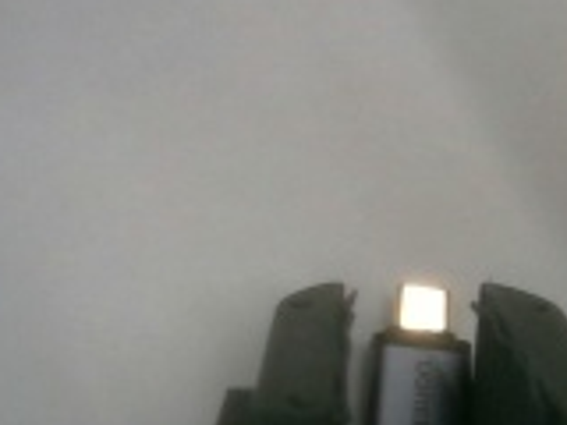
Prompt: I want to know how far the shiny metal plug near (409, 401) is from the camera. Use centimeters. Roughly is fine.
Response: 9 centimetres

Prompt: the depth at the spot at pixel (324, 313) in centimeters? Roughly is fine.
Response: 9 centimetres

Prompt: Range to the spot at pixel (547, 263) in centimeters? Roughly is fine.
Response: 12 centimetres

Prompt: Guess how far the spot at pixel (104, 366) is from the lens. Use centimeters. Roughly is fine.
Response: 11 centimetres

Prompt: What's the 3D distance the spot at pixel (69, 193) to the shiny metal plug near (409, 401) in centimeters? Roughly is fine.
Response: 6 centimetres

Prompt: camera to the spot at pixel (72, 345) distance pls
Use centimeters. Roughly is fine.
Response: 11 centimetres

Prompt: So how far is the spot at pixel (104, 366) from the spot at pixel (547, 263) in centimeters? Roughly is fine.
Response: 7 centimetres

